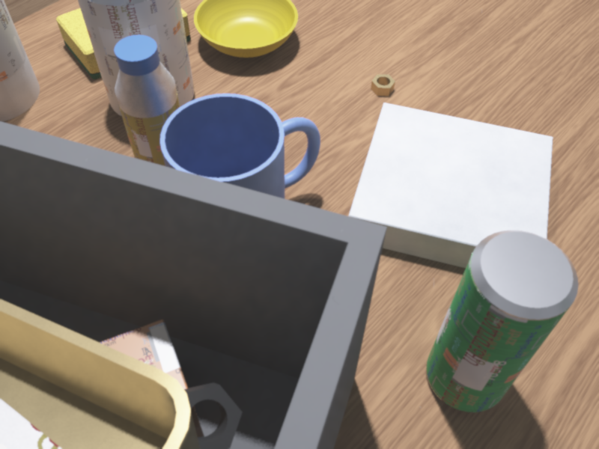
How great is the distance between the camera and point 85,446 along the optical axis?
0.283m

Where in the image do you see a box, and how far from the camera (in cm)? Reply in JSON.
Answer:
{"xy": [451, 182], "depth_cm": 47.2}

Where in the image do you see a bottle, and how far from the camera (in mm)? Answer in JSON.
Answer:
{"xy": [144, 95], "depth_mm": 444}

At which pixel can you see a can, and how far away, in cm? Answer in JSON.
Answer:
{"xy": [499, 317], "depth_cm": 29.7}

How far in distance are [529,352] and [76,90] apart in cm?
46.3

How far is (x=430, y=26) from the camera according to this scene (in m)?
0.643

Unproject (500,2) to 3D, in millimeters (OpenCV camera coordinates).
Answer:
(222, -245, 671)

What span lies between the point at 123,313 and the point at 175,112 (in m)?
0.143

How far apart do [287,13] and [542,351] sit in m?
0.403

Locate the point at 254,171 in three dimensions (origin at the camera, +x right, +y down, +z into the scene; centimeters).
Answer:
(-2.9, -3.4, 38.7)

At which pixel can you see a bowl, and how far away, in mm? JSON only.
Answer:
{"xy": [245, 25], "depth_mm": 634}

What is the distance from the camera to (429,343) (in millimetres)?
423

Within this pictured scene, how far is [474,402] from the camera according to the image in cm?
37.6

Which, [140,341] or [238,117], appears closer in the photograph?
[140,341]

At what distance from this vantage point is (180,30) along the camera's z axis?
1.651ft

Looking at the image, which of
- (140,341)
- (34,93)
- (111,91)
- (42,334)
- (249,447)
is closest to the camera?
(42,334)

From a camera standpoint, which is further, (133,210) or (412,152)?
(412,152)

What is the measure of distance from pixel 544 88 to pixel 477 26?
10.9cm

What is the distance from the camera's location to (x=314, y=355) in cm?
23.4

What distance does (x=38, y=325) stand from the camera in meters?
0.273

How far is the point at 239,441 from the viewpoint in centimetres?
37.9
